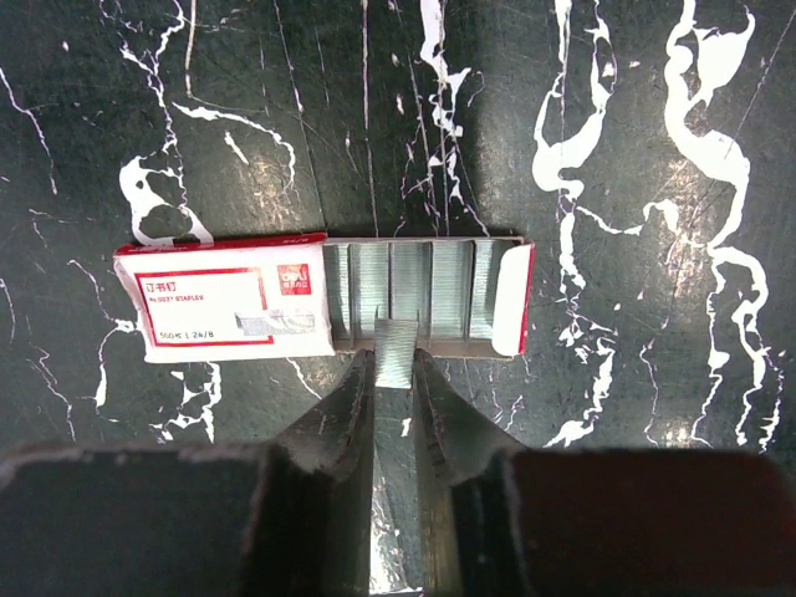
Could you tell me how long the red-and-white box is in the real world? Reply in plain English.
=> The longest measurement of the red-and-white box is around 6.3 centimetres.
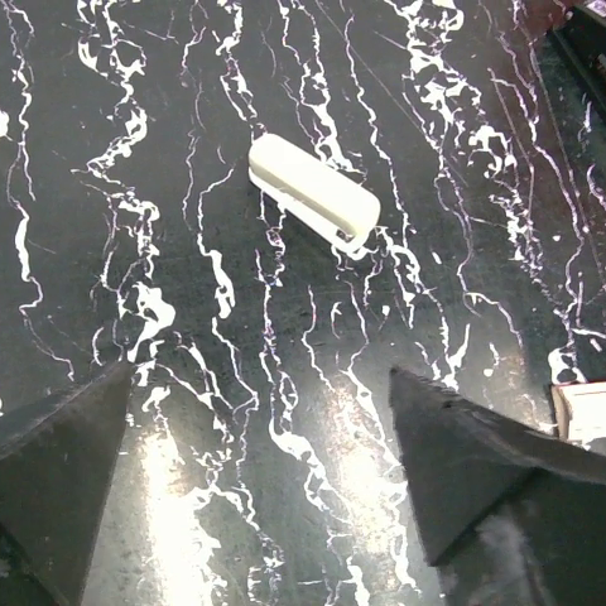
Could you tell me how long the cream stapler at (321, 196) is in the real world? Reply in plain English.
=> The longest measurement of the cream stapler at (321, 196) is around 10.4 centimetres.
